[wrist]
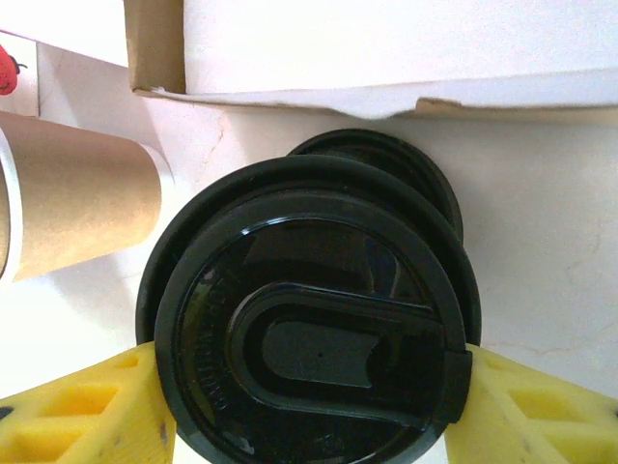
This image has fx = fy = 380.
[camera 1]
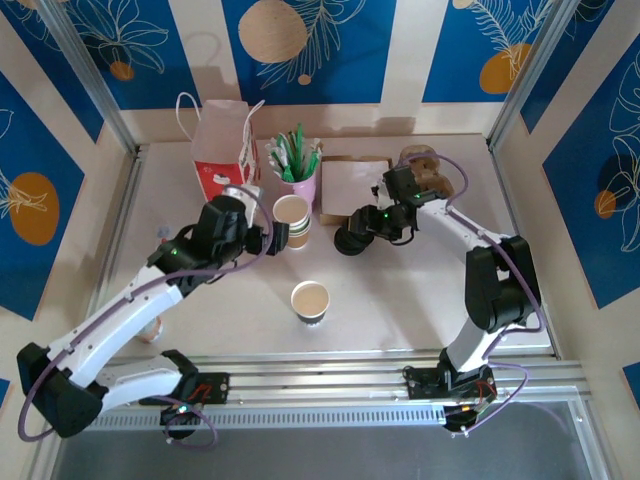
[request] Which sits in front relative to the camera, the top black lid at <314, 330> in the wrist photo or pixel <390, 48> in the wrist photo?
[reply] the top black lid at <314, 330> in the wrist photo
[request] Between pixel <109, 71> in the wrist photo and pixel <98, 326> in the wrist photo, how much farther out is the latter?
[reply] 4.4 centimeters
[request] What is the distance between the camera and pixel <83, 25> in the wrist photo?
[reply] 17.4 centimeters
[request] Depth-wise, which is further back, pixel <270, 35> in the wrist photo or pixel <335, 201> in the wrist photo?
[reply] pixel <270, 35> in the wrist photo
